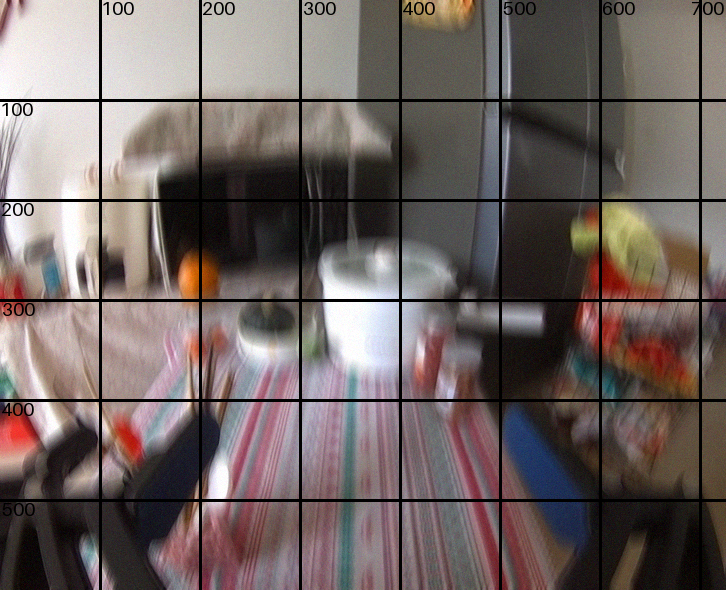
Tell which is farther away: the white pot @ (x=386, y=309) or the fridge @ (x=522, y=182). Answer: The fridge
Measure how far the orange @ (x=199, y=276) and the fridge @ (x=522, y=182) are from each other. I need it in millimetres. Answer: 707 millimeters
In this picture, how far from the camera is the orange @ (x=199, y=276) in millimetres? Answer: 577 millimeters
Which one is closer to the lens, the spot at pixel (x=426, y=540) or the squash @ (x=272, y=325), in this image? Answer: The spot at pixel (x=426, y=540)
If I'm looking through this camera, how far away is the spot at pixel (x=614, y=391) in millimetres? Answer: 484 millimeters
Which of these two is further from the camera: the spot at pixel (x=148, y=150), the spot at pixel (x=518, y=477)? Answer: The spot at pixel (x=148, y=150)
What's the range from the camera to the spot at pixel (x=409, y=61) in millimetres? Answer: 753 millimeters
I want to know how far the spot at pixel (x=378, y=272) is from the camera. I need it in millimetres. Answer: 591 millimeters
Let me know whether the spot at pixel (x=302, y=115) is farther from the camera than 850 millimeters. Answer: No
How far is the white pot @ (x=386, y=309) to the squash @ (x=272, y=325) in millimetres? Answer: 212 millimeters
